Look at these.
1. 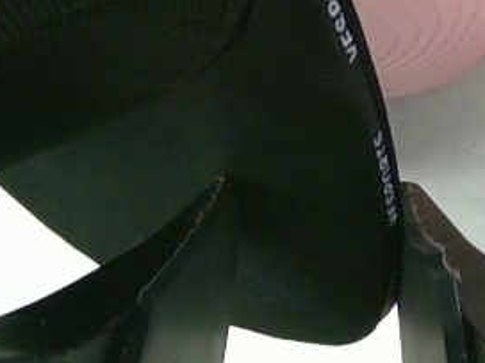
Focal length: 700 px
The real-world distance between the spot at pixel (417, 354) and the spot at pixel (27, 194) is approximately 5.7 inches.
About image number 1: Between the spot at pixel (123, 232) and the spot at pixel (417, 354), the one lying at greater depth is the spot at pixel (123, 232).
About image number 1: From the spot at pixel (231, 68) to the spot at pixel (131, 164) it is 2.1 inches.
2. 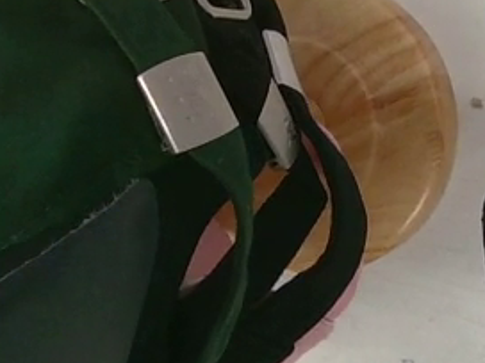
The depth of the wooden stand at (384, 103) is 13.0 inches.
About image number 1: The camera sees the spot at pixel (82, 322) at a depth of 3.2 inches.
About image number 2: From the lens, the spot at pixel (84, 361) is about 4.6 inches away.
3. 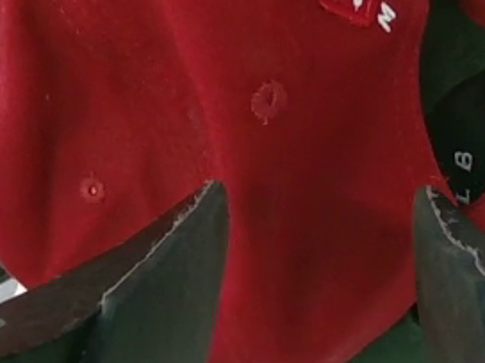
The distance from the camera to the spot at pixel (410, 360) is 8.6 inches.
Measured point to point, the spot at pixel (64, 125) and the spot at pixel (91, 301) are 4.7 inches apart.
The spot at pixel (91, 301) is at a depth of 3.5 inches.
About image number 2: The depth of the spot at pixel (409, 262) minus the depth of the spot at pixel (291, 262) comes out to 5.9 inches.
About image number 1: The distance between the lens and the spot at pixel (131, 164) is 6.7 inches.
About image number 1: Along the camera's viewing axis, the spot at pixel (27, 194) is 8.5 inches out.
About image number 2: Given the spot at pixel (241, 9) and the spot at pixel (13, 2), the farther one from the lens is the spot at pixel (241, 9).
